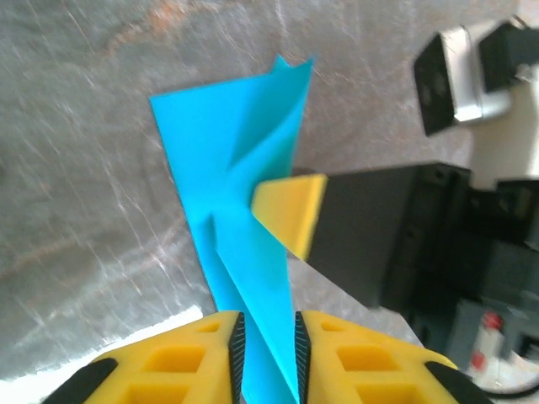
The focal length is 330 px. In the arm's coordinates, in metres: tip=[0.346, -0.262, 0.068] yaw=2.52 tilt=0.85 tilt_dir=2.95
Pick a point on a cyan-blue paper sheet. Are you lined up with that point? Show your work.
Cyan-blue paper sheet: pixel (229, 134)
Where the gripper would land if lowered vertically: (171, 278)
Gap right in the picture: about 0.030 m
Gap up in the picture: about 0.058 m
Picture right, in the arm's axes = (cos(yaw), sin(yaw)) = (cos(2.52), sin(2.52)) = (-0.813, 0.582)
Picture up, in the arm's axes = (-sin(yaw), cos(yaw)) = (-0.582, -0.813)
Move = gap right * picture right + gap up * picture up = 0.030 * (-0.813, 0.582) + 0.058 * (-0.582, -0.813) = (-0.058, -0.030) m
Target = tip + move = (0.346, -0.262) + (-0.058, -0.030) = (0.288, -0.292) m
Distance to move = sqrt((-0.058)^2 + (-0.030)^2) = 0.065 m
Lined up (within 0.02 m)? 0.065 >= 0.02, so no
